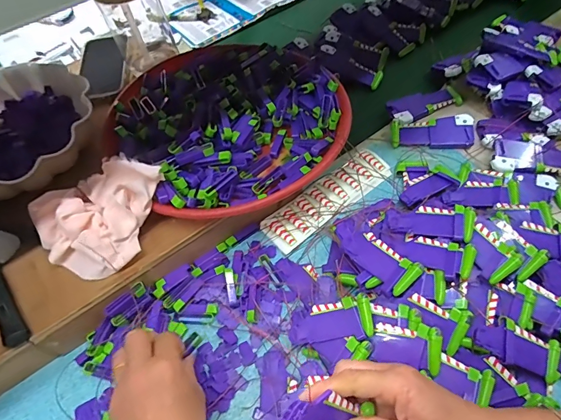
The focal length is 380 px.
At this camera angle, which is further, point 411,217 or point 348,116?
point 348,116

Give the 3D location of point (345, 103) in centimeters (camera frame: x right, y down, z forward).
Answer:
(8.9, -14.4, 50.8)

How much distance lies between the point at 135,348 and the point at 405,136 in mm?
451

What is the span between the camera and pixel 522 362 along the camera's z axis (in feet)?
1.145

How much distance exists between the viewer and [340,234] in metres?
0.442

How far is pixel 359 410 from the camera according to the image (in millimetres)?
284

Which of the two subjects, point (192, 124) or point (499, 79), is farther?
point (499, 79)

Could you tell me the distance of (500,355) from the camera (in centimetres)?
35.0

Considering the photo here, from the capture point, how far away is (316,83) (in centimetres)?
51.8

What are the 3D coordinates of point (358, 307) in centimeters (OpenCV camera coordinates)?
(8.1, 10.0, 37.6)

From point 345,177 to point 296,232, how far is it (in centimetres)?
11.1

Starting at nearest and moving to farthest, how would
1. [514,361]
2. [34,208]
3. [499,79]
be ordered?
[514,361] → [34,208] → [499,79]

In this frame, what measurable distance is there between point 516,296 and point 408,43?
521 millimetres

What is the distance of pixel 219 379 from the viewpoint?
39.8 centimetres

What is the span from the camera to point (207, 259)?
0.477m

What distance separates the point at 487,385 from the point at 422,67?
53.2cm

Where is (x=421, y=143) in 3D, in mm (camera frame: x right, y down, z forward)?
(211, -99, 549)

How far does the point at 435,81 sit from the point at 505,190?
25.7 cm

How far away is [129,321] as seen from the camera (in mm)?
429

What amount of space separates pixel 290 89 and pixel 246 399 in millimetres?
389

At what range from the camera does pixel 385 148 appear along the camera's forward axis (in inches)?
21.87

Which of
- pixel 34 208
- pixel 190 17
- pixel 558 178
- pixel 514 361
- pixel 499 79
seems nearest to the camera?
pixel 514 361

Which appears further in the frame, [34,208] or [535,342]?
[34,208]
